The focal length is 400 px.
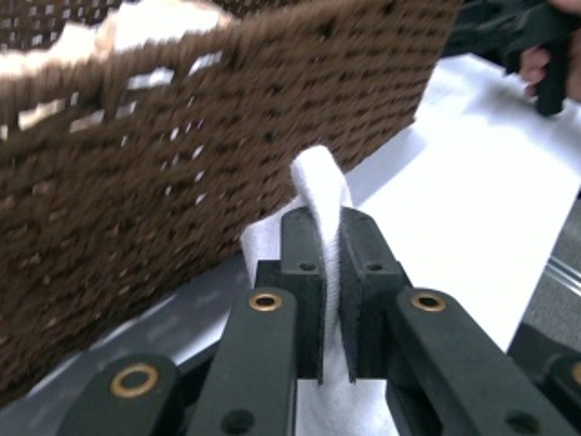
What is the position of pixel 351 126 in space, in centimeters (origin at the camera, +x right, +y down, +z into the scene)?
(3.6, -5.4, 23.3)

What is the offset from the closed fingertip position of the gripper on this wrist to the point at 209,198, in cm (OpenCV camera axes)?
(-4.1, -1.5, 4.8)

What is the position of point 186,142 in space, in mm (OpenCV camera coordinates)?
(-35, -25, 132)

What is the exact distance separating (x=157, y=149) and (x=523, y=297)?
0.210 meters

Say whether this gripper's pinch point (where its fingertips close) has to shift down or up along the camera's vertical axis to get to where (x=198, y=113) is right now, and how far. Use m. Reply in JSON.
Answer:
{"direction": "up", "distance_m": 0.042}

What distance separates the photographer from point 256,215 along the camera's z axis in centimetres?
20.5

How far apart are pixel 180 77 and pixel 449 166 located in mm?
240

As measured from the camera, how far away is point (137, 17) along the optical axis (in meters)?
0.315

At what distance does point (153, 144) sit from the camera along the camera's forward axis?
4.75 inches

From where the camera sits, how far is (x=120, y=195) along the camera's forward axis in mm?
123

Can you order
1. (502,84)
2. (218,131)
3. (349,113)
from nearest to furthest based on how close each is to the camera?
1. (218,131)
2. (349,113)
3. (502,84)

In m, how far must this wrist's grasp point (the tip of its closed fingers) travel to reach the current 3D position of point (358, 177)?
0.169

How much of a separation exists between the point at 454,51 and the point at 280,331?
0.357m

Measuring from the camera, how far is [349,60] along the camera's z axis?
0.187 meters

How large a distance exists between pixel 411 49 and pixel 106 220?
0.667ft

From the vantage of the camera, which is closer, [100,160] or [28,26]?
[100,160]

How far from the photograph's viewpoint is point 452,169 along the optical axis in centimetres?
29.8

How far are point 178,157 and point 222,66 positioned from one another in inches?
1.31

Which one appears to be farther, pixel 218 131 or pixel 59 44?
pixel 59 44

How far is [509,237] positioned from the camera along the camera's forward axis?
0.256m

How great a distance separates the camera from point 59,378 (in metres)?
0.155

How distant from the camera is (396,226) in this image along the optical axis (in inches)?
9.73

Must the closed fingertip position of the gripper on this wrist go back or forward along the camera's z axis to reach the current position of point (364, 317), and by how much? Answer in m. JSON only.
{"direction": "back", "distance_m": 0.033}

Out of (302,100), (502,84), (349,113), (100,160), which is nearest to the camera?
(100,160)

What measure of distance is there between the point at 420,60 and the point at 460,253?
0.130 m

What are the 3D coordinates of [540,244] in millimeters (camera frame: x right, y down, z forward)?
(161, 17, 256)
